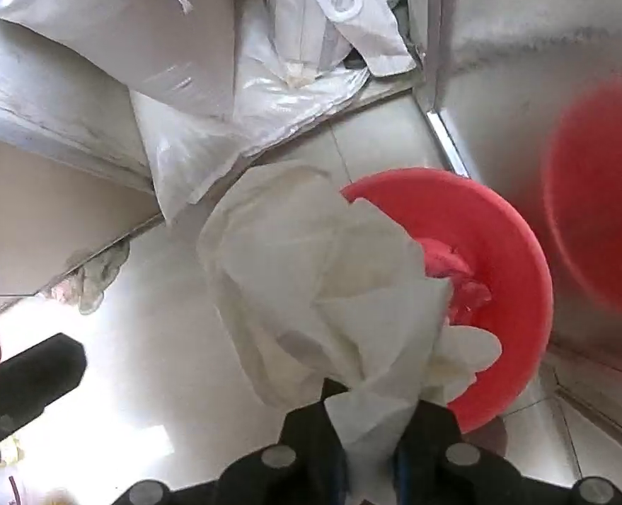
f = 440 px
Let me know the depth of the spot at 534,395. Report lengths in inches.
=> 19.3 in.
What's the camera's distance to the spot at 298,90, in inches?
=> 17.7 in.
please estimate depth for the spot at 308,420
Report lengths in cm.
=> 9.2 cm.
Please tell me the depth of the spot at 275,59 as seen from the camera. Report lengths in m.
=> 0.439 m.
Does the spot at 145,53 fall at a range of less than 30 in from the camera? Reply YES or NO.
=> YES.
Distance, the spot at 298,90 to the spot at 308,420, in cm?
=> 41.7 cm.
